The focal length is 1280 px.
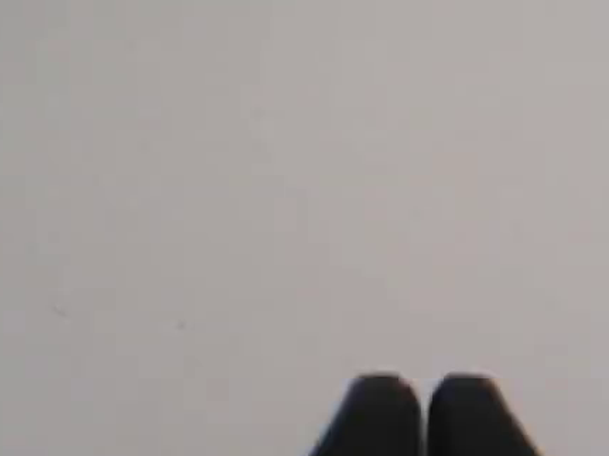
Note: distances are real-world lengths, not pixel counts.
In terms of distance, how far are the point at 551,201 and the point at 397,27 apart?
5.76 inches

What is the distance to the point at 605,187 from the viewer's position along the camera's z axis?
18.05 inches

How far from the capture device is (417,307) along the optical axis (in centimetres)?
41.5

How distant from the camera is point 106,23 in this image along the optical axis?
1.931 ft

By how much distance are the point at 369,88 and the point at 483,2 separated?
0.297 feet

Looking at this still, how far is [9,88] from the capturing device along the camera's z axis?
54.7 cm

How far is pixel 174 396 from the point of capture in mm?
393

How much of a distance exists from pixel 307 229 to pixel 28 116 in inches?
5.60

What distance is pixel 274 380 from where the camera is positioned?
0.394m

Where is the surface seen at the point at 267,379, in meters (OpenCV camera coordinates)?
(-0.011, 0.046, 0.395)

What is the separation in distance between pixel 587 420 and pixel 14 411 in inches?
6.61

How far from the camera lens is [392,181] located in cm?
47.3

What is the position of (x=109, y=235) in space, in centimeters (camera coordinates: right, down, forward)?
(-6.8, 0.2, 46.0)

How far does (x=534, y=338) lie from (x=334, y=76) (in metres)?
0.180

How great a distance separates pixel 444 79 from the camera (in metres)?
0.528

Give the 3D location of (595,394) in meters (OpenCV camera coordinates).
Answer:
(0.086, 0.049, 0.376)

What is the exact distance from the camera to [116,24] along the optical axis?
588 millimetres

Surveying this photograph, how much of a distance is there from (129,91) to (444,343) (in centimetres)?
20.2
